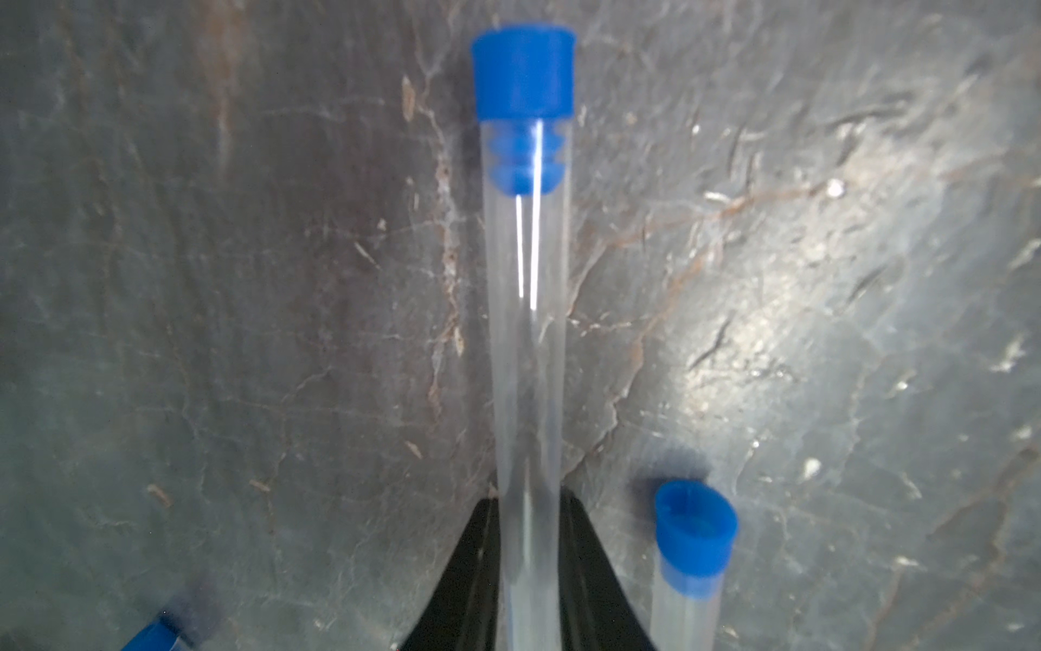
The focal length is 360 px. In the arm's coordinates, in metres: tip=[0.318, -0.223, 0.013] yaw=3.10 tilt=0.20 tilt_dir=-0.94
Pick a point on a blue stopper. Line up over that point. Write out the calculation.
Blue stopper: pixel (695, 514)
Going straight down, the gripper lands at: (528, 514)
Gap right in the picture ≈ 0.039 m
Gap up in the picture ≈ 0.013 m
Picture right, in the arm's axes = (cos(yaw), sin(yaw)) = (cos(3.10), sin(3.10)) = (-0.999, 0.042)
Picture up, in the arm's axes = (-sin(yaw), cos(yaw)) = (-0.042, -0.999)
Move = gap right × picture right + gap up × picture up = 0.039 × (-0.999, 0.042) + 0.013 × (-0.042, -0.999) = (-0.040, -0.011) m
Goal = tip + move = (0.318, -0.223) + (-0.040, -0.011) = (0.278, -0.234) m
Length of the move = √((-0.040)² + (-0.011)²) = 0.041 m
Lined up before moving (within 0.02 m)? 0.041 ≥ 0.02, so no
